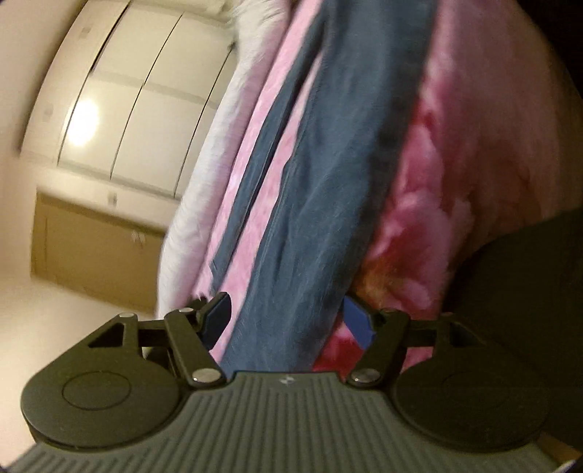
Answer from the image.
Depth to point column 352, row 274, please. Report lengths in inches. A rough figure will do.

6

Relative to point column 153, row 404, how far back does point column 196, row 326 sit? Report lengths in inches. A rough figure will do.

2

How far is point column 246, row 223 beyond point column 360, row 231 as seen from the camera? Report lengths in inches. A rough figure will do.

13

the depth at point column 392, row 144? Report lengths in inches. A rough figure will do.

5

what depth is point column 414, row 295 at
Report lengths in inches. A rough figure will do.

6

